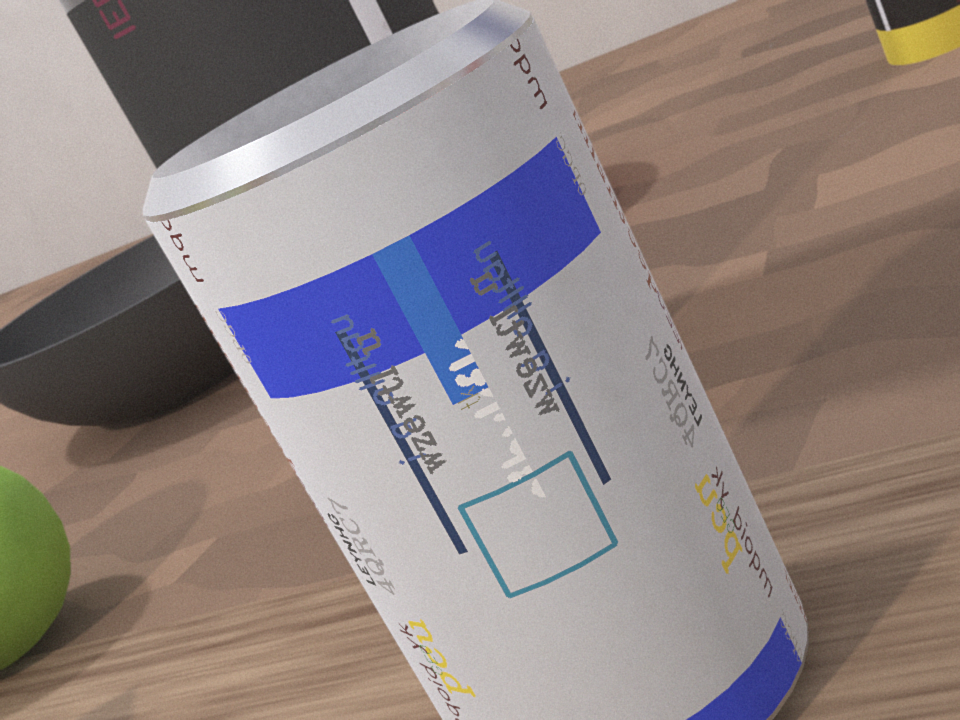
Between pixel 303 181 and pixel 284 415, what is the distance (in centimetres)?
3.9

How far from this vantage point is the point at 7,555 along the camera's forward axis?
36.2cm

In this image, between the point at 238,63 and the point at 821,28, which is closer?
the point at 238,63

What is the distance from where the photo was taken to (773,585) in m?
0.21

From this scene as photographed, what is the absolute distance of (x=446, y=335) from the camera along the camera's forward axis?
0.17 metres

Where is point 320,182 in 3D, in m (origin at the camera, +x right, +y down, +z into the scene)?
(-0.021, -0.023, 0.166)

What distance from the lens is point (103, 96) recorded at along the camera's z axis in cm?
104.3

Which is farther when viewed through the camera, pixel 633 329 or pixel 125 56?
pixel 125 56

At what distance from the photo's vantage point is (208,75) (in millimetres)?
309

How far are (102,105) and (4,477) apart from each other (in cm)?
73.2

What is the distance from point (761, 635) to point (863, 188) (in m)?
0.24

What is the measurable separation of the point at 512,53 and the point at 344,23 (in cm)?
14.5

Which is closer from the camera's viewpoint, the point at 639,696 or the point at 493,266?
the point at 493,266

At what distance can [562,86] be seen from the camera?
19.0cm

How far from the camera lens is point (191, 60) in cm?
30.8

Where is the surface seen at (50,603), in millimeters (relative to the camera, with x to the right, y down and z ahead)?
(-126, 71, 376)

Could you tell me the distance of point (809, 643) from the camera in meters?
0.23
